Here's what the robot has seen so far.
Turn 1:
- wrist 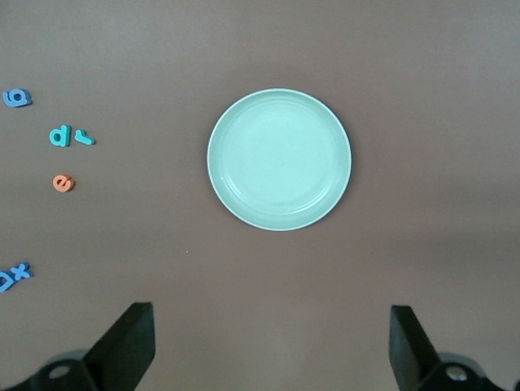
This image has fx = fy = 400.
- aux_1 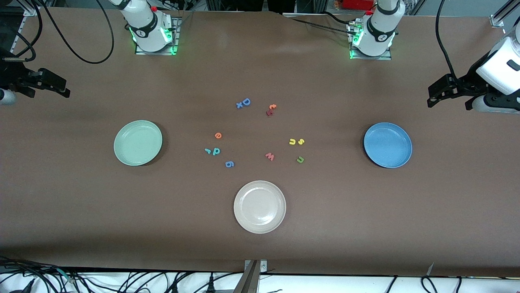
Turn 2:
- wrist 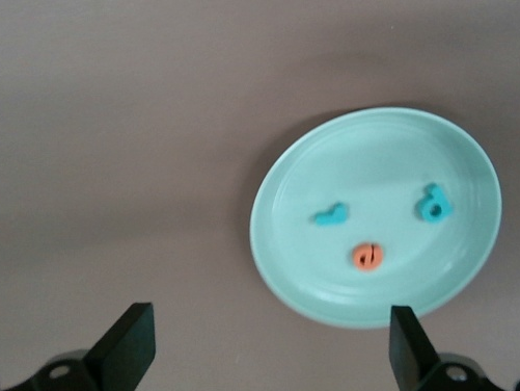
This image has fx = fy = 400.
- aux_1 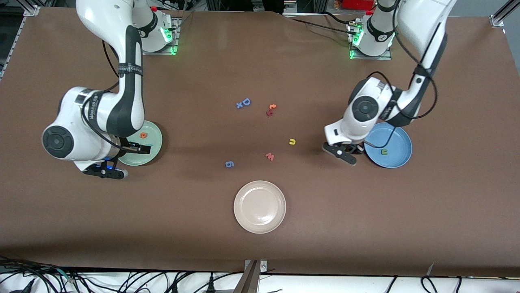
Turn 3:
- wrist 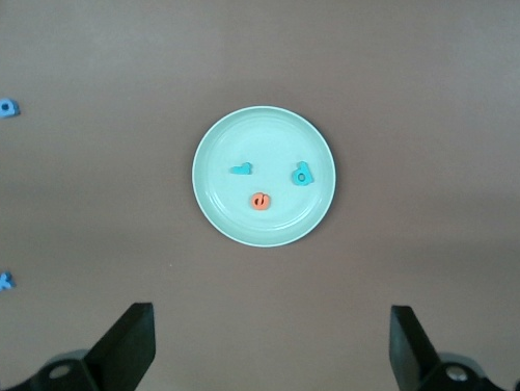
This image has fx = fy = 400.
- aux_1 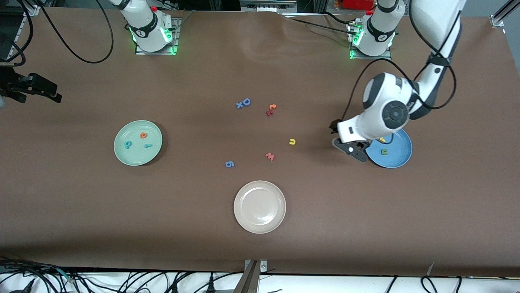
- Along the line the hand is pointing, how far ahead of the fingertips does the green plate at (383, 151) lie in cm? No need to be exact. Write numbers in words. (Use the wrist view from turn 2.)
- fifteen centimetres
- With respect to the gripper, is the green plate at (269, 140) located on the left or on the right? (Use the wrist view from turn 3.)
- left
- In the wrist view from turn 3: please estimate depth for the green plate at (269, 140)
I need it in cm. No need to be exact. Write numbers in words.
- fifty-seven centimetres
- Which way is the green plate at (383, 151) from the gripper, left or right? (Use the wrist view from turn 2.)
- right
